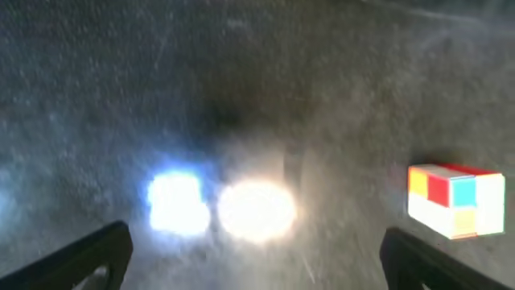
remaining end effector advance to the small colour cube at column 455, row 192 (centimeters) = 10
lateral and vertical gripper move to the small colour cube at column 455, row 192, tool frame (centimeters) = right 16, down 6
